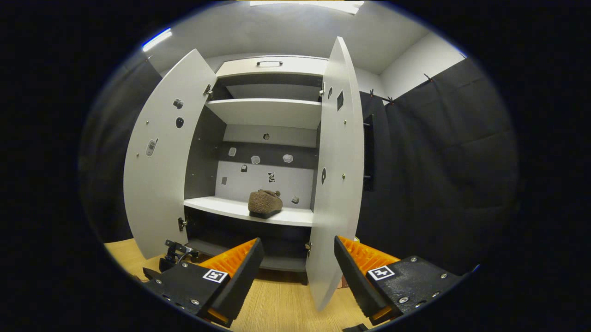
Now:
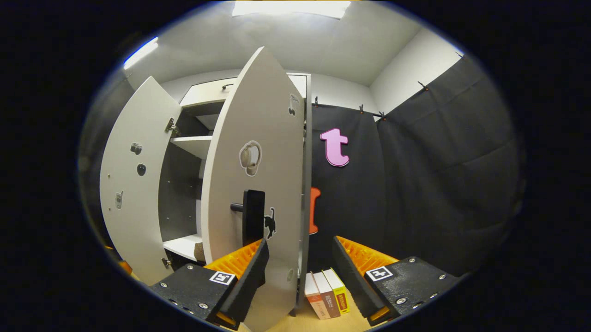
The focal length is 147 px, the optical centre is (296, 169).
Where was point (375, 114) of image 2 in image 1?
[384, 98]
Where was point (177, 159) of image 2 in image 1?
[208, 121]
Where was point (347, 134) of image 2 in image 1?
hidden
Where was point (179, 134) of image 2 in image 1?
[213, 99]
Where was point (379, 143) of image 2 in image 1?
[387, 123]
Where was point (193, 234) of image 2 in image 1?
[212, 195]
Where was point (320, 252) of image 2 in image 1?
hidden
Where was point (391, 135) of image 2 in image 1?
[397, 117]
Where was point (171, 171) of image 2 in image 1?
[202, 130]
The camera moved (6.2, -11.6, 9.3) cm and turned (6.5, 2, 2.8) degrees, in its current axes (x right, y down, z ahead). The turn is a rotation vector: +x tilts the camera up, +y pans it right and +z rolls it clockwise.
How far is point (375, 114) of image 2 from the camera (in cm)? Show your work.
In image 1: (384, 98)
Lens distortion: too large to triangulate
Depth ~ 96.8 cm
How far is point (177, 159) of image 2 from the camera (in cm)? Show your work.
In image 1: (208, 121)
Lens distortion: too large to triangulate
Depth ~ 45.3 cm
